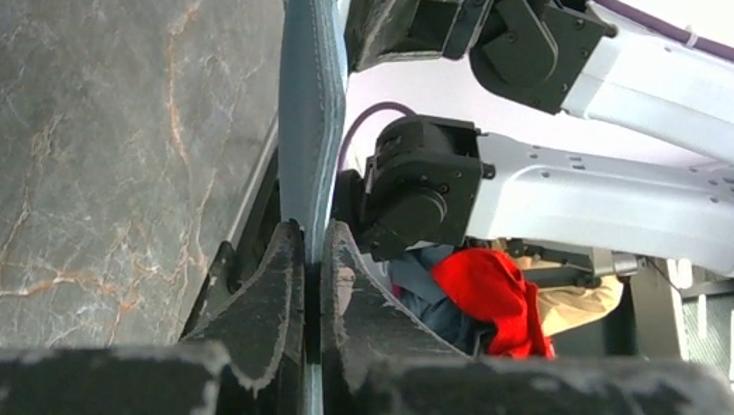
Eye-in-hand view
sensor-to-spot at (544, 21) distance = 32.6 centimetres.
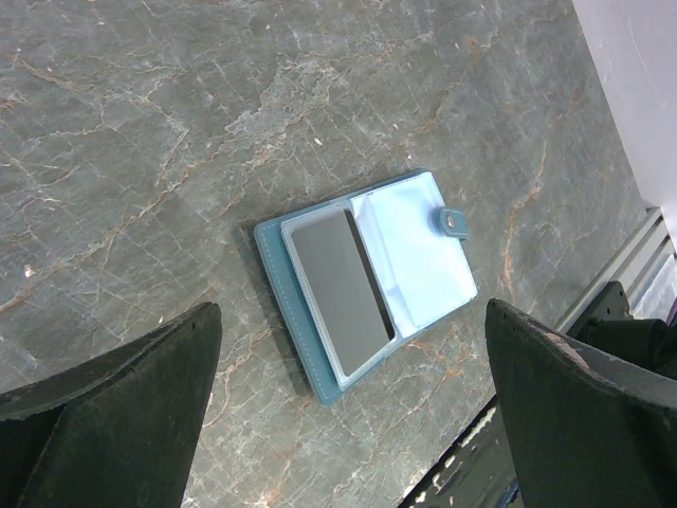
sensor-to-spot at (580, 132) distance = 50.8 centimetres.
